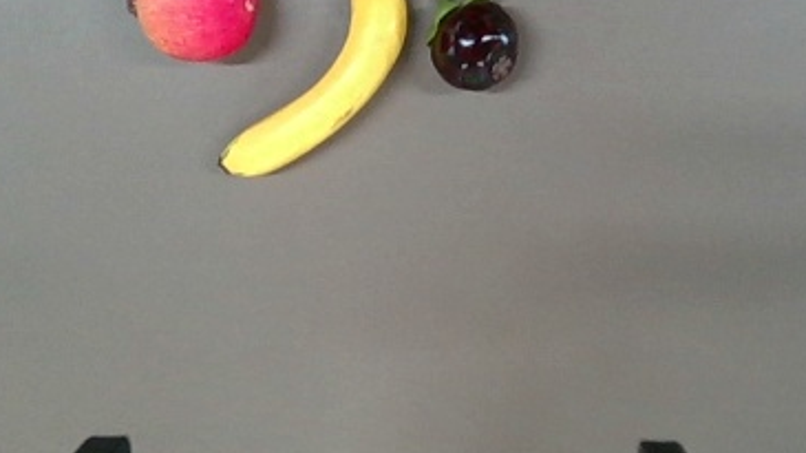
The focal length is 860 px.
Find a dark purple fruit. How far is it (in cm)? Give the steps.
Location: (471, 40)
Opposite edges: (429, 41), (517, 41)
Span in the image = 517 − 429 = 88 px
Real span ≈ 5.8 cm
Distance = focal length × real span ÷ span in the image = 860 × 5.8 ÷ 88 = 56.7 cm
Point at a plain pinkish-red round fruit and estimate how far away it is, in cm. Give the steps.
Location: (193, 3)
Opposite edges: (129, 5), (259, 5)
Span in the image = 259 − 129 = 130 px
Real span ≈ 8.5 cm
Distance = focal length × real span ÷ span in the image = 860 × 8.5 ÷ 130 = 56.2 cm
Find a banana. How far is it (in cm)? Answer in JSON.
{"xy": [285, 135], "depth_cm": 59.4}
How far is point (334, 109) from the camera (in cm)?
58.8
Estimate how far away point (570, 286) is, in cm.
63.9
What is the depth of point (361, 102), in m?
0.59
